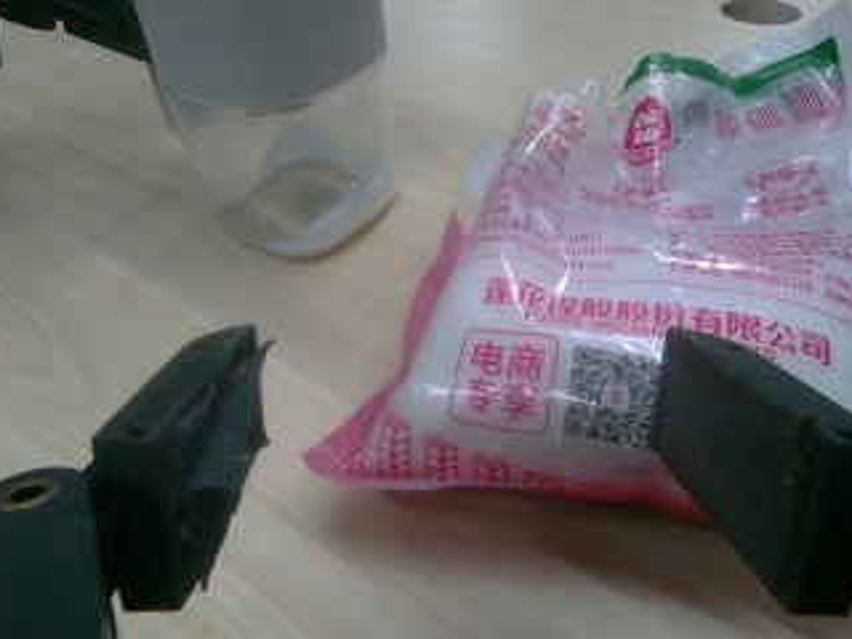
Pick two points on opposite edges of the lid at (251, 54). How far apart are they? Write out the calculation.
True span ≈ 7.9 cm
Endpoints: (153, 54), (382, 54)
Apparent span = 382 - 153 = 229 px
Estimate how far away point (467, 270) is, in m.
0.164
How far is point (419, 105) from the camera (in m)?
0.332
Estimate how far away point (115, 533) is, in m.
0.067
